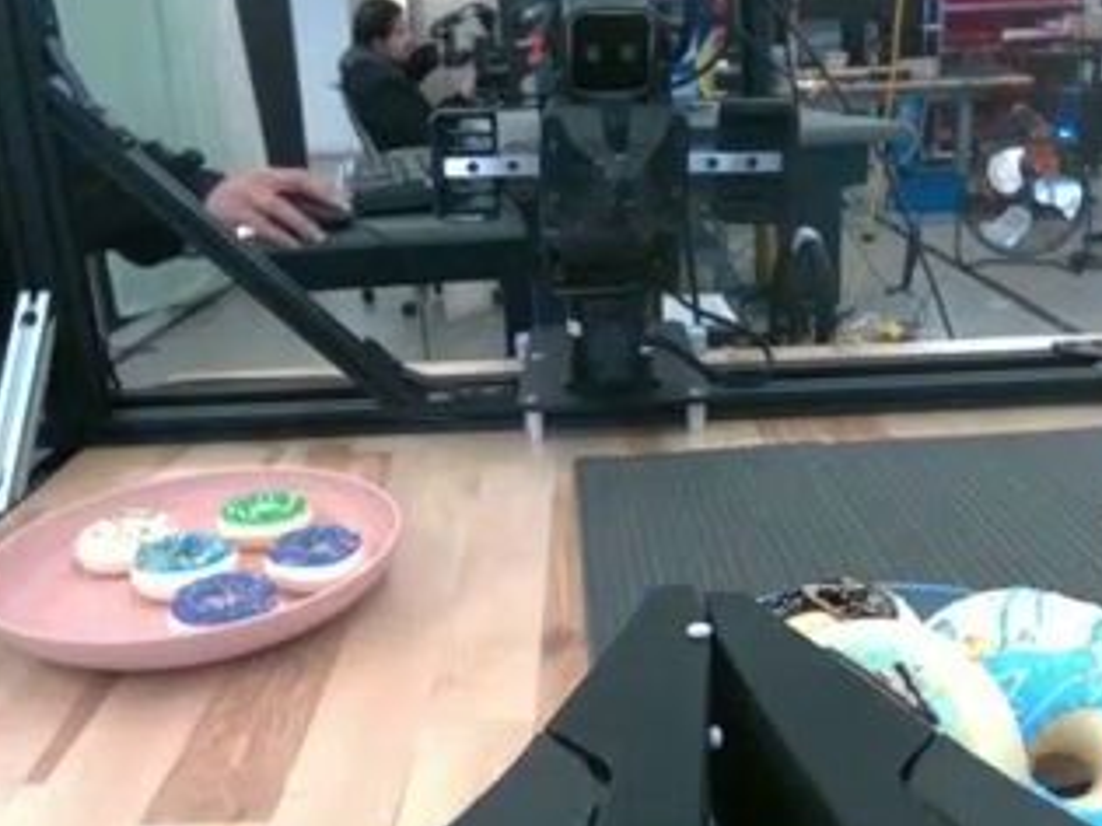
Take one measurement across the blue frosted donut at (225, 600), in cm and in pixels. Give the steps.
Actual size ≈ 4.5 cm
Opposite edges: (169, 607), (273, 590)
Apparent size = √((273 - 169)² + (607 - 590)²) = 105 px
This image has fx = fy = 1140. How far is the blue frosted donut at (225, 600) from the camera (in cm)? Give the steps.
Depth = focal length × actual size / apparent size = 1140 × 4.5 / 105 = 48.9 cm
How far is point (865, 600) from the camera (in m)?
0.397
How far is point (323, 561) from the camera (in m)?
0.539
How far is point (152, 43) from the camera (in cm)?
326.8
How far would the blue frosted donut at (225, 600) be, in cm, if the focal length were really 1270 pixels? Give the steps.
Depth = focal length × actual size / apparent size = 1270 × 4.5 / 105 = 54.4 cm
